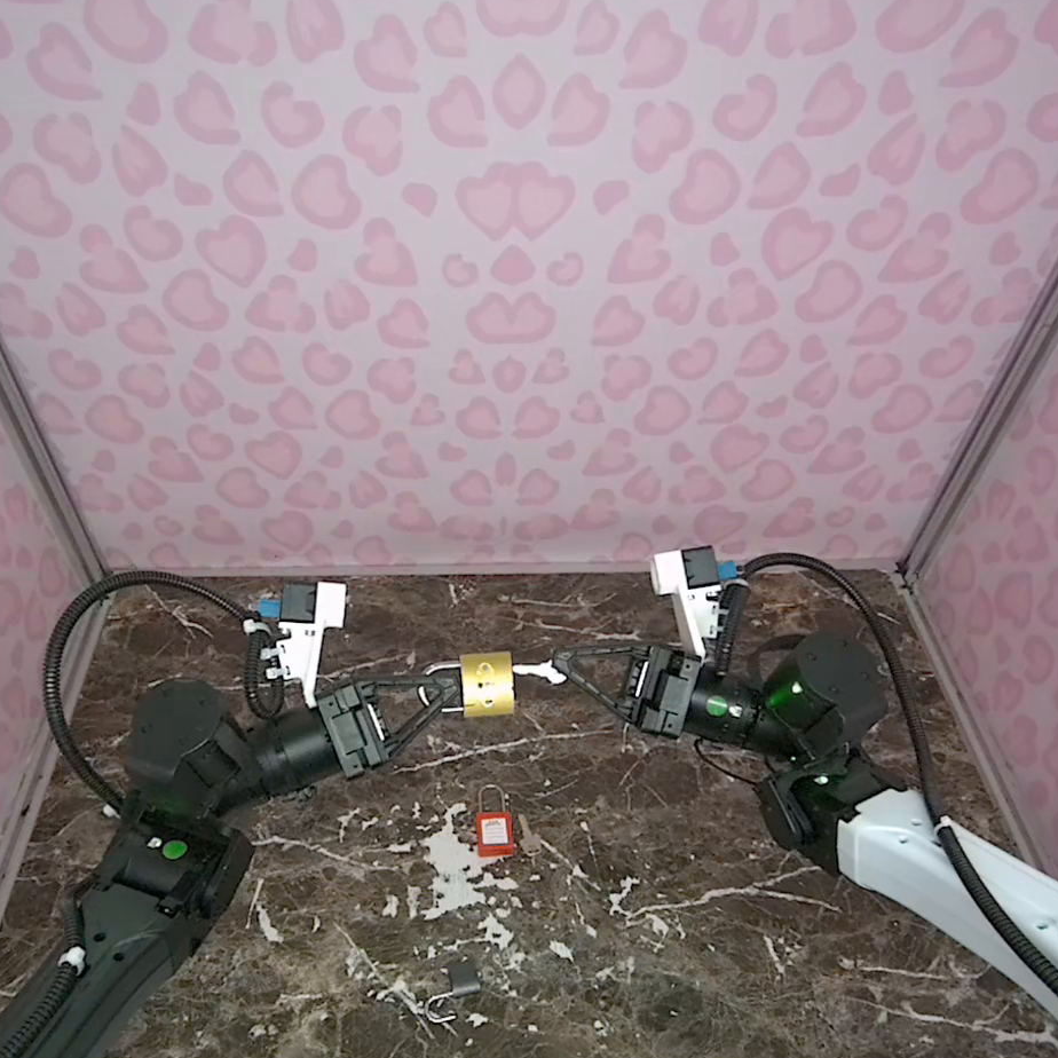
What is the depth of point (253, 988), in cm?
86.1
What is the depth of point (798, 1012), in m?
0.843
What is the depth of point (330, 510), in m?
1.186
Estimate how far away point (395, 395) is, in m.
1.058
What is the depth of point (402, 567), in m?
1.261
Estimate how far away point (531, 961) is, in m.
0.878
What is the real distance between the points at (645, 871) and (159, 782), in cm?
59.7
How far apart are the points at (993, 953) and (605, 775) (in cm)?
52.8
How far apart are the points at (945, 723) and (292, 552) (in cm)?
89.7
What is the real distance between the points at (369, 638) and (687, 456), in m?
0.486
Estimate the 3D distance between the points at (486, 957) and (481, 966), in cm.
1.1
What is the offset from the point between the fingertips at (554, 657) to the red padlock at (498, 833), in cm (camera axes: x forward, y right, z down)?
27.2, -3.3, 19.9
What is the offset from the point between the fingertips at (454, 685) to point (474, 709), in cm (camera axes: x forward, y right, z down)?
-0.2, 1.5, 1.8
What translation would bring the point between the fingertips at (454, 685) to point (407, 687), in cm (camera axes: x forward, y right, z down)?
-1.8, -3.4, 0.1
